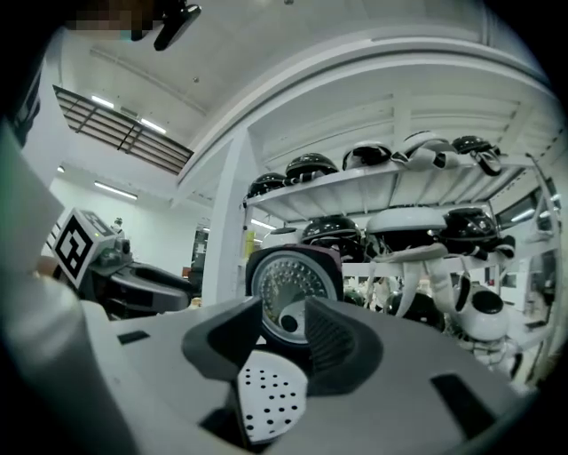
the surface at [228, 296] vs the surface at [311, 157] closest ... The surface at [311, 157].
the surface at [269, 166] rearward offset from the upright lid seen at [292, 289] ... 67.3 inches.
depth reading for the surface at [294, 345] ... 10.6 inches.
true distance the upright lid seen at [292, 289] to the surface at [294, 345] ... 5.8 inches.
distance from the surface at [341, 156] to the surface at [228, 296] ... 81.9 inches.
measured distance the surface at [311, 157] to the surface at [299, 138] ... 43.2 inches.
d(the surface at [363, 297], the surface at [269, 166]) ... 81.3 inches.
